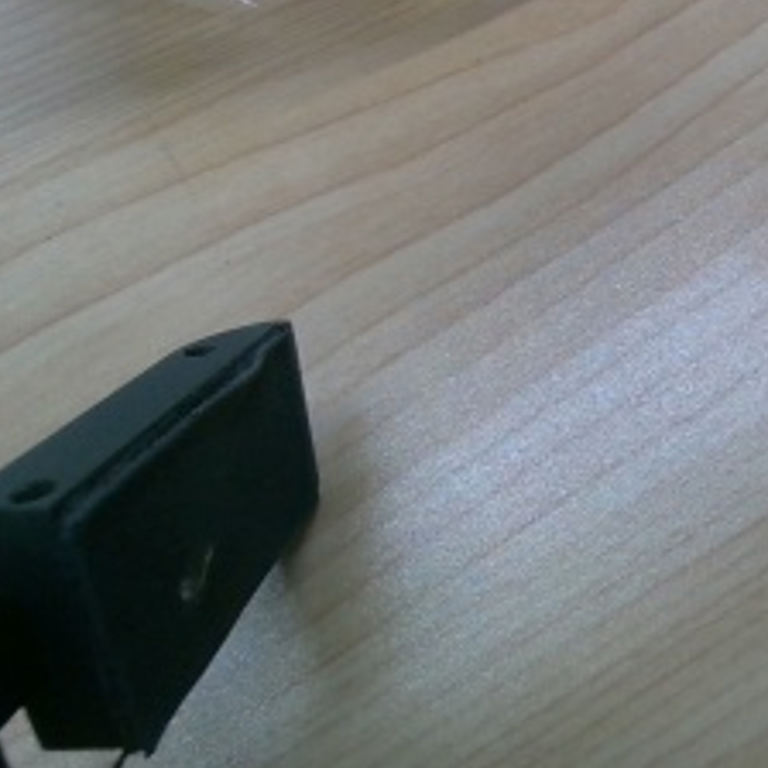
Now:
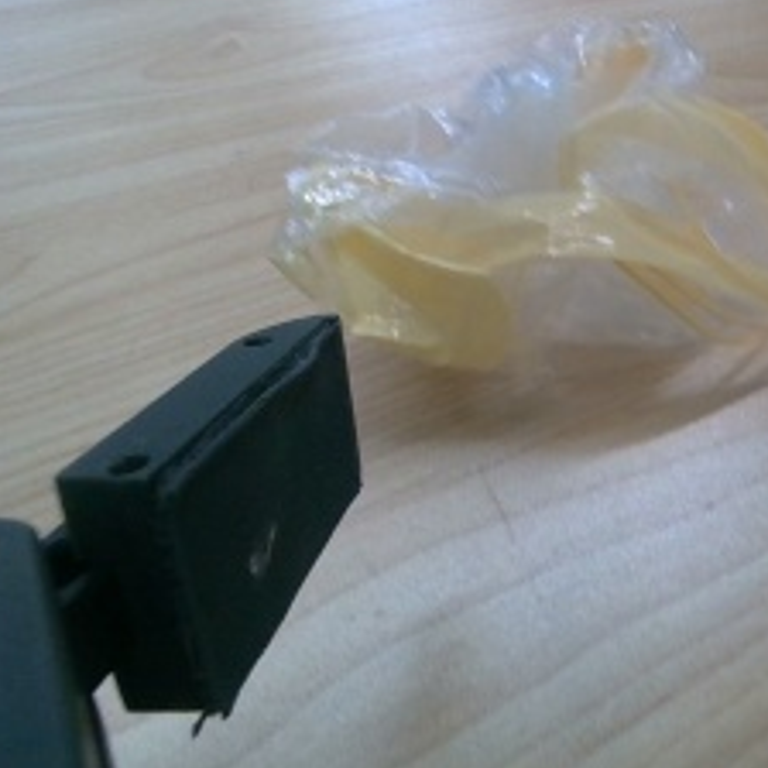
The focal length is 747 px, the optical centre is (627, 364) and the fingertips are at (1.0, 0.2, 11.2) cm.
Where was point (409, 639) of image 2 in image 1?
[47, 331]
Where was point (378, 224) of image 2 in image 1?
out of view
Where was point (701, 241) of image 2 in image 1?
out of view
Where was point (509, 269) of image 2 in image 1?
out of view
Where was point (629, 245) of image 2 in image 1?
out of view
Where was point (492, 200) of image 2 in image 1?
out of view
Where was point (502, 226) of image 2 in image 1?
out of view
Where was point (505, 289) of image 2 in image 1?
out of view
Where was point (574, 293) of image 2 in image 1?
out of view
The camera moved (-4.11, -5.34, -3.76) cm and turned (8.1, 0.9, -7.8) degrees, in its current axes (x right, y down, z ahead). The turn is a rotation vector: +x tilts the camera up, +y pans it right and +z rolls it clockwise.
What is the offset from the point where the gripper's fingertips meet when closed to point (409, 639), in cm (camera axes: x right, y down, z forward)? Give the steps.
In image 1: (47, 331)
Lens distortion: small
Corrected for the turn = (47, 331) rotated by (-8.1, -0.9, 7.8) degrees = (33, 357)
Parallax in x = 33 - 409 = -376 px
Pixels from centre = 33 - 627 = -594 px
Depth = (focal length · move right - pixels from centre · move ahead) / parallax = (747 · (-4.11) - (-594) · (-3.76)) / (-376) = (-3070.17 - 2233.44) / (-376) = -5303.61 / (-376) = 14.1 cm
Right of the camera = (x - centre x) · depth / focal length = (409 - 627) · 14.1 / 747 = -4.1 cm
Down from the camera = (y - centre y) · depth / focal length = (639 - 364) · 14.1 / 747 = 5.2 cm
Offset = (right, down, depth) - fingertips = (-4.1, 5.2, 14.1) - (1.0, 0.2, 11.2) = (-5.1, 5.0, 2.9) cm
Between the fingers? no
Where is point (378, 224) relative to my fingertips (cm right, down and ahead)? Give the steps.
In image 1: out of view, so can't triangulate
Estimated depth ≈ 13.2 cm
Right of the camera = (x - centre x) · depth / focal length = (378 - 627) · 13.2 / 747 = -4.4 cm
Down from the camera = (y - centre y) · depth / focal length = (224 - 364) · 13.2 / 747 = -2.5 cm
Offset = (right, down, depth) - fingertips = (-4.4, -2.5, 13.2) - (1.0, 0.2, 11.2) = (-5.4, -2.7, 2.0) cm
Between the fingers? no
